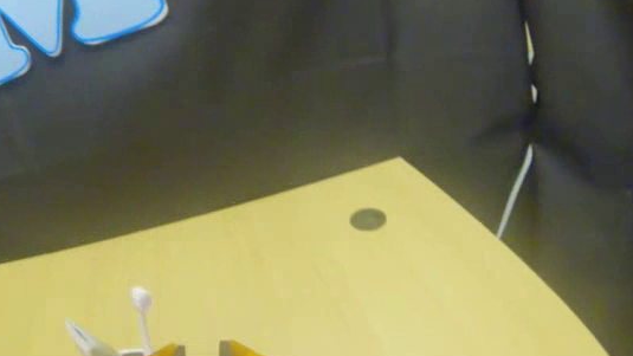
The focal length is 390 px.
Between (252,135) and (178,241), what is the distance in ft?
0.634

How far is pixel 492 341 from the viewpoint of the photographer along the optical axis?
0.910 feet

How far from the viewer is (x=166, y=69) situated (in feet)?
1.410

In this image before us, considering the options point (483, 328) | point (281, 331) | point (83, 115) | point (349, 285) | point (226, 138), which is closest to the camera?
point (483, 328)

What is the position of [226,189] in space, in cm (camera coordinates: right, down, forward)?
(-13.0, 2.0, 54.4)

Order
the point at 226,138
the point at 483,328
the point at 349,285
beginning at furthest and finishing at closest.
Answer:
1. the point at 226,138
2. the point at 349,285
3. the point at 483,328

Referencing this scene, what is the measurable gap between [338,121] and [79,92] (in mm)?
357

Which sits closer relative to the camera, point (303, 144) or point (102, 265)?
point (102, 265)

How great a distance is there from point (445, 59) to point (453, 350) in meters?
0.449

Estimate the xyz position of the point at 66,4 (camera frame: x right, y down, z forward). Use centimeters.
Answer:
(-28.1, -24.8, 34.3)

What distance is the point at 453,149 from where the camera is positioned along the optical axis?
628 millimetres

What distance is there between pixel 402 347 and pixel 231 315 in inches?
6.78

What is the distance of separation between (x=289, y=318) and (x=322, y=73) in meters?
0.349

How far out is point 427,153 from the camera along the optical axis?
0.618 metres

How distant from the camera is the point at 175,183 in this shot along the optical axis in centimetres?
51.4

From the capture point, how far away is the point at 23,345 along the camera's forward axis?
0.999 feet

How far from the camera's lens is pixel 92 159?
45.3 cm

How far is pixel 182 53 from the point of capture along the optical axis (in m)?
0.428

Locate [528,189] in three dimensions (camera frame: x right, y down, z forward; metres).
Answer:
(0.394, 0.021, 0.620)

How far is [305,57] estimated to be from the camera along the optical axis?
48.4 centimetres

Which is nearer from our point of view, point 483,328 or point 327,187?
point 483,328

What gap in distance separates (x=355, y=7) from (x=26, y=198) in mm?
568
